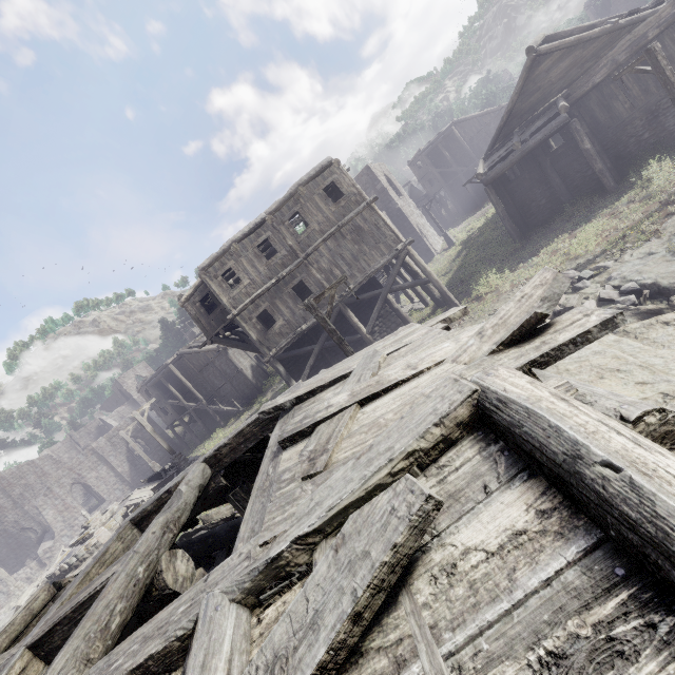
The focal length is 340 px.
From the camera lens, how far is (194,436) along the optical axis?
3928cm

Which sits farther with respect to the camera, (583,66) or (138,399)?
(138,399)

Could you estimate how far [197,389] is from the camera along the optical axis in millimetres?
39594

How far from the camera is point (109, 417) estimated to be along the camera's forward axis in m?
61.1

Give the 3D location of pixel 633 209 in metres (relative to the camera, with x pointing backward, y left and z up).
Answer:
(-13.52, -11.85, 5.13)

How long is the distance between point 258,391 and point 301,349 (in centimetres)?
2117

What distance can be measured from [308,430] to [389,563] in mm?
2301

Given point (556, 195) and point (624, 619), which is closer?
point (624, 619)

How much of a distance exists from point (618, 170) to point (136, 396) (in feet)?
239

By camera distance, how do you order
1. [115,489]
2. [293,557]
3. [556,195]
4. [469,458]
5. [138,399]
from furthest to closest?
[138,399] > [115,489] > [556,195] > [293,557] > [469,458]

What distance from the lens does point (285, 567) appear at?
2.08m

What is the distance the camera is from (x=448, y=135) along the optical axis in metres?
42.8

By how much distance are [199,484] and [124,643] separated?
3.85m

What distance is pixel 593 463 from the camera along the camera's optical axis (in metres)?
1.33

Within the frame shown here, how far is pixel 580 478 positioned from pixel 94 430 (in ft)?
257

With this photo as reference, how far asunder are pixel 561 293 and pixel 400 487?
95.7 inches

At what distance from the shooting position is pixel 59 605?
4996mm

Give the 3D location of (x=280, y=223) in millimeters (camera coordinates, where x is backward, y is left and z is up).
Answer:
(-17250, 2938, 5849)

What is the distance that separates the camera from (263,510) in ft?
9.13

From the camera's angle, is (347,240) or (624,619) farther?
(347,240)

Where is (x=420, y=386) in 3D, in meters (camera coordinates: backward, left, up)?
(-3.45, -0.85, -0.50)

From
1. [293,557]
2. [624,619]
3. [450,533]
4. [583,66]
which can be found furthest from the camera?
[583,66]

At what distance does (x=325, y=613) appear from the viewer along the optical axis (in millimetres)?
1584
